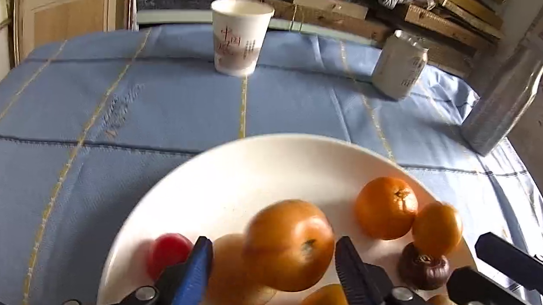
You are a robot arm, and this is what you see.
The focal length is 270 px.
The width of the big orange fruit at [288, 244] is 1.6 inches.
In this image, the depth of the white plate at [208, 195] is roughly 6.7 inches.
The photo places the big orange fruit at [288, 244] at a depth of 4.1 inches.
